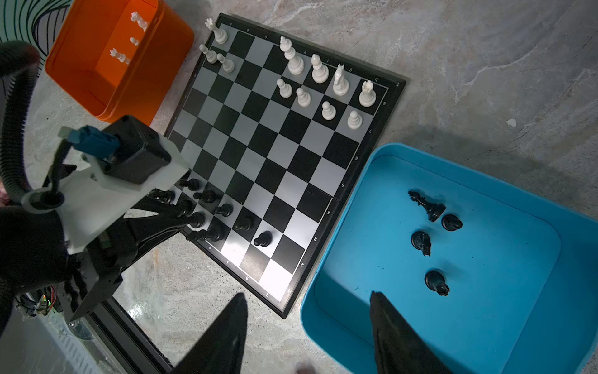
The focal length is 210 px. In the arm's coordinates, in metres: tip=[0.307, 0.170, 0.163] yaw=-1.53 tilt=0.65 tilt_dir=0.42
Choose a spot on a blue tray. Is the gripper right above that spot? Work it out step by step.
Blue tray: at (533, 323)
Where the gripper would land: (340, 248)
Offset right in the image ≈ 0.168 m
Offset up in the image ≈ -0.053 m
Image right, in the arm's axes = (cos(yaw), sin(yaw)) = (cos(-1.53), sin(-1.53)) = (0.041, -0.999)
Image up, in the arm's axes = (-sin(yaw), cos(yaw)) = (0.999, 0.041)
Move = offset right × image right + offset up × image up = 0.168 × (0.041, -0.999) + (-0.053) × (0.999, 0.041) = (-0.046, -0.170) m
Goal = tip + move = (0.307, 0.170) + (-0.046, -0.170) = (0.261, 0.000) m
Distance to move = √((-0.046)² + (-0.170)²) = 0.176 m
Lined up (within 0.02 m)? 0.176 ≥ 0.02, so no
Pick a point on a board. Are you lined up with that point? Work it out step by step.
Board: at (277, 169)
Where the gripper would land: (340, 248)
Offset right in the image ≈ -0.072 m
Offset up in the image ≈ 0.088 m
Image right, in the arm's axes = (cos(yaw), sin(yaw)) = (cos(-1.53), sin(-1.53)) = (0.041, -0.999)
Image up, in the arm's axes = (-sin(yaw), cos(yaw)) = (0.999, 0.041)
Move = offset right × image right + offset up × image up = -0.072 × (0.041, -0.999) + 0.088 × (0.999, 0.041) = (0.085, 0.076) m
Goal = tip + move = (0.307, 0.170) + (0.085, 0.076) = (0.392, 0.246) m
Distance to move = √(0.085² + 0.076²) = 0.114 m
Lined up (within 0.02 m)? 0.114 ≥ 0.02, so no
